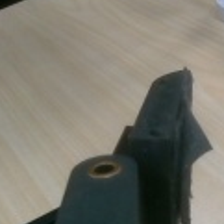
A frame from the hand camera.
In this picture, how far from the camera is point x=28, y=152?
11.7 in
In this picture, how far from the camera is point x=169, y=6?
15.9 in
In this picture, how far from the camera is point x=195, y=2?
15.6 in
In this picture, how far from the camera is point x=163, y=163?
2.9 in
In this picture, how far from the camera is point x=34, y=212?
10.2 in
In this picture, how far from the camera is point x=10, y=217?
10.3 in
